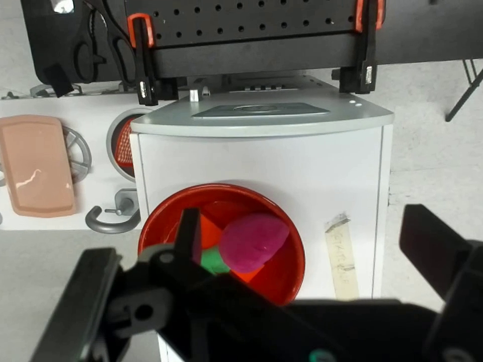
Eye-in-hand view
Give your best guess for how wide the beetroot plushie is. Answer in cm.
6.6 centimeters
